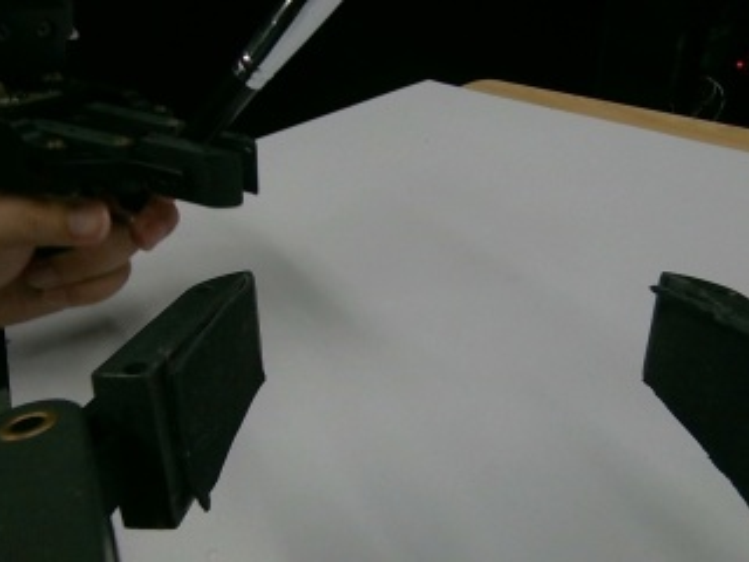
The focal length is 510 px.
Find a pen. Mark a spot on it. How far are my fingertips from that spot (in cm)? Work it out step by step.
Where the fingertips would meet: at (449, 310), depth ≈ 11.2 cm
Pen: at (214, 122), depth ≈ 20.0 cm
Ahead = object depth - fingertip depth = 20.0 - 11.2 = 8.8 cm
Right of the fingertips ≈ -8.6 cm
Down from the fingertips ≈ -6.9 cm
Total distance = √(ahead² + right² + down²) = √(8.8² + (-8.6)² + (-6.9)²) = 14.1 cm
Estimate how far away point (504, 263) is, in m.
0.31
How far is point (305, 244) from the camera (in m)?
0.36
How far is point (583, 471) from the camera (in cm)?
19.2
